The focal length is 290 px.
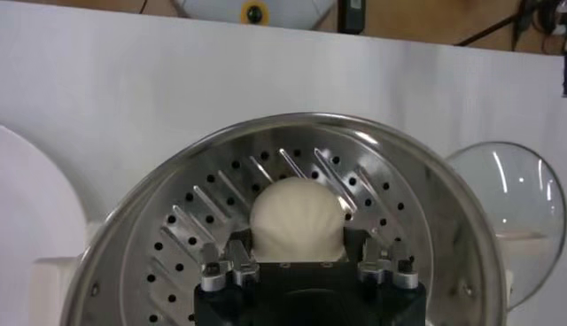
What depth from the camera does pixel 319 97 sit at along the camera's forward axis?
39.7 cm

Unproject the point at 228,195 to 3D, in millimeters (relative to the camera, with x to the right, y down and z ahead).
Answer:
(-48, 22, 243)

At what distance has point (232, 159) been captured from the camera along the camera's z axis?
24.0 centimetres

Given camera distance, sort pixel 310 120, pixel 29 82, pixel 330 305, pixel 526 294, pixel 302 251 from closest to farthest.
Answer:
pixel 330 305 < pixel 310 120 < pixel 302 251 < pixel 29 82 < pixel 526 294

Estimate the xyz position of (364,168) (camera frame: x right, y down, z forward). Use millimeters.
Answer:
(69, 0, 255)

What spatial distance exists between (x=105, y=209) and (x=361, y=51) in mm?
395

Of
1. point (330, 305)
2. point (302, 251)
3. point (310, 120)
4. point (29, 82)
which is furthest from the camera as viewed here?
point (29, 82)

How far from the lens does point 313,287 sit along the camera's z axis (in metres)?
0.148

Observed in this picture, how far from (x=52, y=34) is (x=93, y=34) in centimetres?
4.2

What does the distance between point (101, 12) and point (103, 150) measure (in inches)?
6.33

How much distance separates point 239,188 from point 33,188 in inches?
10.69

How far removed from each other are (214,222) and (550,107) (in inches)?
21.86

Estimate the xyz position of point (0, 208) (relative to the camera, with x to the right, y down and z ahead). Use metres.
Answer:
(-0.331, 0.046, 0.336)

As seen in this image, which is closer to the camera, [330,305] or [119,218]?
[330,305]

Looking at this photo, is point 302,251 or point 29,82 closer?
point 302,251

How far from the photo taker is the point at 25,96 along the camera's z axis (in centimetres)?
33.1

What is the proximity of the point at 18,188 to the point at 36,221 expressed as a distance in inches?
1.72

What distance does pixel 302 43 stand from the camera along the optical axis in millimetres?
387

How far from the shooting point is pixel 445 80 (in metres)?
0.431

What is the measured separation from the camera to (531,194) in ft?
1.555

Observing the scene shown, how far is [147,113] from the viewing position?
358 millimetres

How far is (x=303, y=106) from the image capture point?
39.5 centimetres

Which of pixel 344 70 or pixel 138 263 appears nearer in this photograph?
pixel 138 263
